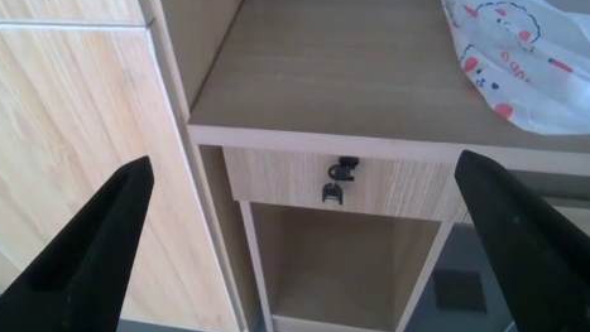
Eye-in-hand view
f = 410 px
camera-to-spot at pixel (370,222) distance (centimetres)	104.1
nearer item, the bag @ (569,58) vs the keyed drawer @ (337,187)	bag
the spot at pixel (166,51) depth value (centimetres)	39.8
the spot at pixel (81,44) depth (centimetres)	38.5
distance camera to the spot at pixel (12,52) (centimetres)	40.0
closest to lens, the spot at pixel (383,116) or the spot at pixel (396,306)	spot at pixel (383,116)
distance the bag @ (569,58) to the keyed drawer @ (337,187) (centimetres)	24.6
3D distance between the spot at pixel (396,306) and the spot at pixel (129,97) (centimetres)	71.1
